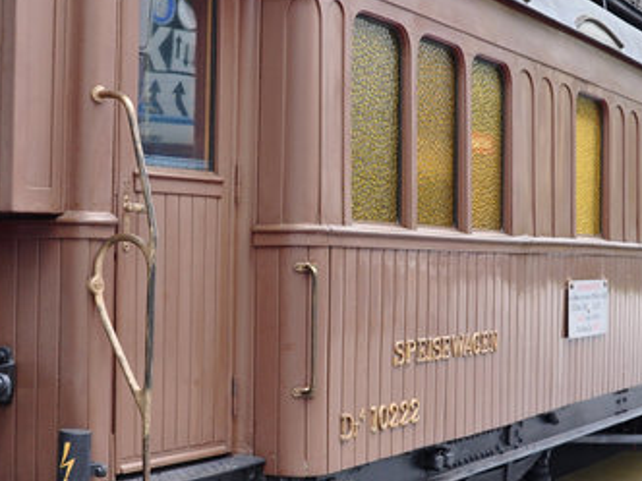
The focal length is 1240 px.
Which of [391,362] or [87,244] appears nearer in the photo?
[87,244]

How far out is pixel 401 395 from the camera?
17.0ft

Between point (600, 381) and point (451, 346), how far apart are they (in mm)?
2273

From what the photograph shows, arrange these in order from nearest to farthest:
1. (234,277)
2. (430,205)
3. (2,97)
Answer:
(2,97), (234,277), (430,205)

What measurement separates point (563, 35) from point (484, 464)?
2.55 metres

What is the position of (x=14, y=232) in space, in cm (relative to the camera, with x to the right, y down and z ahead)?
(-102, -3, 409)

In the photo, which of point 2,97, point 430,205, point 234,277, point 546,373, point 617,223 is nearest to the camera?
point 2,97

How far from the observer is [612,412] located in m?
7.98

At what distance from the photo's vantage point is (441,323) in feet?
18.3

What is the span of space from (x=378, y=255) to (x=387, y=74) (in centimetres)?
78

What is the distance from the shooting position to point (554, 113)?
6889 millimetres

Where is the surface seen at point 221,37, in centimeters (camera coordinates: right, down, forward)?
(-36, -74, 454)

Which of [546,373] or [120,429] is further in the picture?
[546,373]

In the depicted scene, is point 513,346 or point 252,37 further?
point 513,346

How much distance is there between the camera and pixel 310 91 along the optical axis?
181 inches

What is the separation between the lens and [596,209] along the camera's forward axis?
770 cm

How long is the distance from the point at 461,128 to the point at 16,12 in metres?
2.51

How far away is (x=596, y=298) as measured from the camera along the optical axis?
7473 millimetres

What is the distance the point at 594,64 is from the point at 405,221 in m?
2.75

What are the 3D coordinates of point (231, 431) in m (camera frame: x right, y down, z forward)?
(-0.33, 0.71, 4.60)

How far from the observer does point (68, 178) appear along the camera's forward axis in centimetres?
401

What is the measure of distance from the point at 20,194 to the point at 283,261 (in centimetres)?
112

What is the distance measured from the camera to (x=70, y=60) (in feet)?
13.2
